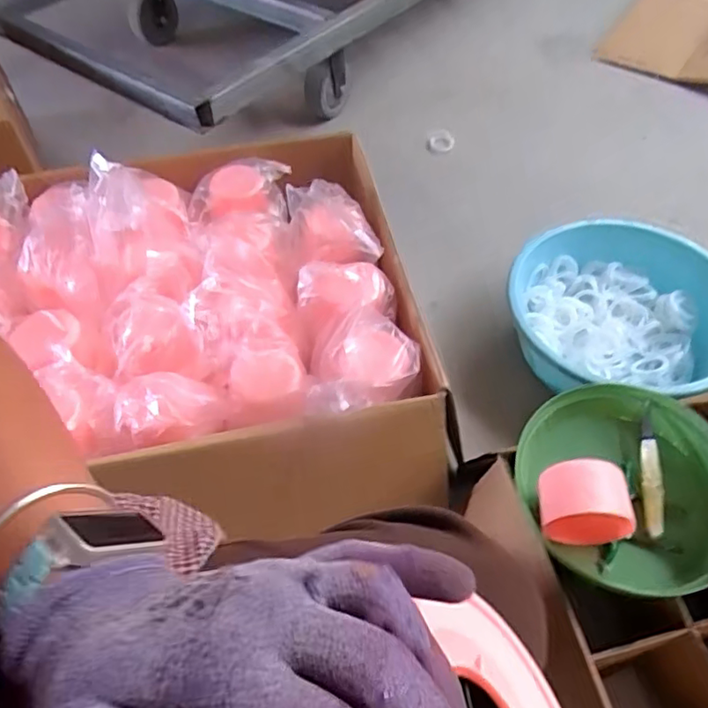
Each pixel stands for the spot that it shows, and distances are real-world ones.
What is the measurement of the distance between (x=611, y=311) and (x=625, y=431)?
1.270 feet

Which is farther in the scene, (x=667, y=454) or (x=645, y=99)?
(x=645, y=99)

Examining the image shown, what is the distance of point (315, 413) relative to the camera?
2.181 ft

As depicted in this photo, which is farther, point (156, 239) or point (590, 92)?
point (590, 92)

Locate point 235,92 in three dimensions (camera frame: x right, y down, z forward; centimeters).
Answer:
(-22.9, -50.5, 115.8)

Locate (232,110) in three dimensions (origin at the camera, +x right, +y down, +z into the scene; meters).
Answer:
(-0.234, -0.469, 1.153)

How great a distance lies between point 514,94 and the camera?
141.6 centimetres

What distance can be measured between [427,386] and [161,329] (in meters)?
0.35

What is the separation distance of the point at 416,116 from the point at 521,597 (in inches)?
49.18

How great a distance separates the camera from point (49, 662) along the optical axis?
0.20 metres

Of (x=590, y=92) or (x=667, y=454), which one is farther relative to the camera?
(x=590, y=92)

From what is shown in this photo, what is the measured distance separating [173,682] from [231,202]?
2.722 ft

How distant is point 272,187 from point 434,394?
1.576ft

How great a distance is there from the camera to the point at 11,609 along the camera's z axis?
8.60 inches

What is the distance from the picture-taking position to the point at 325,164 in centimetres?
107.9

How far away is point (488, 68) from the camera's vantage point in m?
1.38

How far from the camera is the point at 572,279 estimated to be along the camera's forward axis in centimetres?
103.4

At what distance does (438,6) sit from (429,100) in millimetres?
344

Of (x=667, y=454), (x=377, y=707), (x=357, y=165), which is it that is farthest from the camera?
(x=357, y=165)

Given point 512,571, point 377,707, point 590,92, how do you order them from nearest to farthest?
1. point 377,707
2. point 512,571
3. point 590,92

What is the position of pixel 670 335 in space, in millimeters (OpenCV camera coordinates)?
(531, -30, 984)

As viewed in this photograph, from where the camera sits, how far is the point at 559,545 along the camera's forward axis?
0.60 metres

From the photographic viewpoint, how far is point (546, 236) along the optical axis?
39.40 inches
